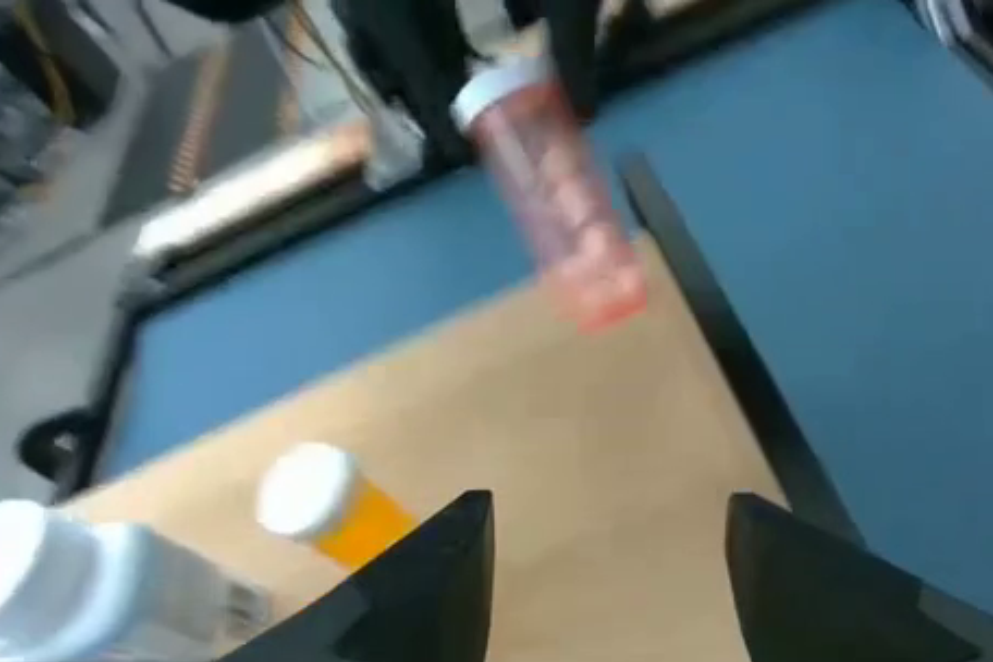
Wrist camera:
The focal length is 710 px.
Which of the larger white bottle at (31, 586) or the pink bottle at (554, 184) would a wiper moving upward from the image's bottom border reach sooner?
the larger white bottle
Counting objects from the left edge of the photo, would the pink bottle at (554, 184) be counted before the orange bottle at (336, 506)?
no
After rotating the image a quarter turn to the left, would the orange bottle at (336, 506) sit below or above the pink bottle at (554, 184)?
below
